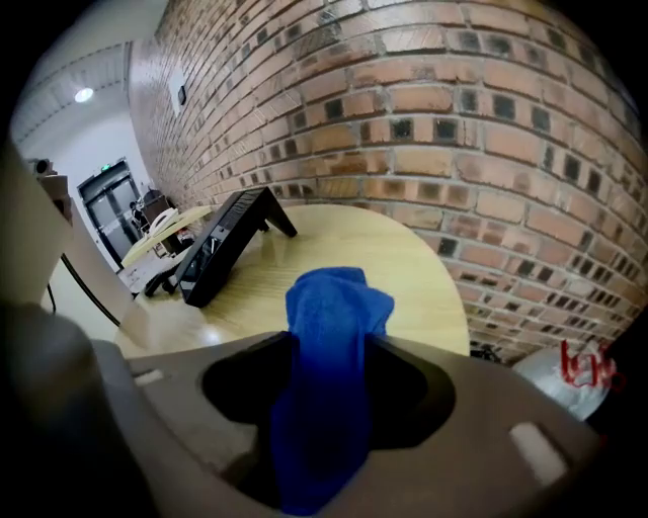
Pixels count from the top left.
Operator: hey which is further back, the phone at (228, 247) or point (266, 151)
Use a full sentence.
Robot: Between the phone at (228, 247) and point (266, 151), the more distant from the lens is point (266, 151).
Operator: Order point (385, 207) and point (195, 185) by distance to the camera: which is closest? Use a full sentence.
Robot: From the camera's viewpoint, the closer of point (385, 207) and point (195, 185) is point (385, 207).
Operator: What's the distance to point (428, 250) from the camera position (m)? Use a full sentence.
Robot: Point (428, 250) has a depth from the camera of 0.193 m.
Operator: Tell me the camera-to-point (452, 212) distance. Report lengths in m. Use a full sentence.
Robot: The range from the camera to point (452, 212) is 0.259 m.
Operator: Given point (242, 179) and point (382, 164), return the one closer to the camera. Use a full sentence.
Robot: Between point (242, 179) and point (382, 164), the one more in the foreground is point (382, 164).
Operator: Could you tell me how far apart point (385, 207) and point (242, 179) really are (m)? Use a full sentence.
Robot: distance from point (385, 207) to point (242, 179) is roughly 0.574 m
